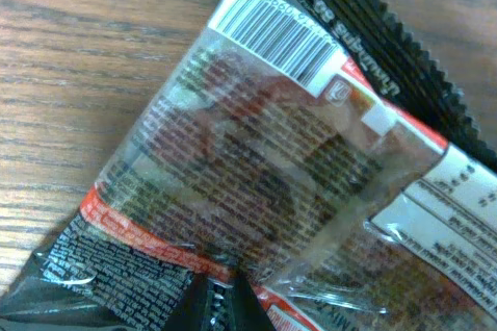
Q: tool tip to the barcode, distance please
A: Distance is 0.071 metres.
